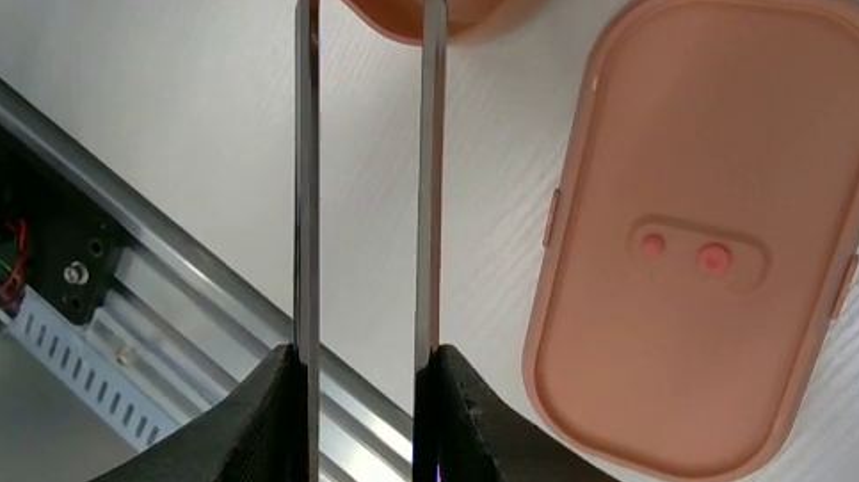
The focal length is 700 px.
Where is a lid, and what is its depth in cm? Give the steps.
Location: (740, 116)
Edge pixels: (564, 174), (852, 267)
Span in the image = sqrt((852 - 564)^2 + (267 - 174)^2) = 303 px
True span ≈ 10.2 cm
Distance = focal length * true span / span in the image = 700 * 10.2 / 303 = 23.6 cm
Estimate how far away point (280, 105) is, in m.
0.32
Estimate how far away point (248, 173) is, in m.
0.34
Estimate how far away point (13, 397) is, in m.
0.46
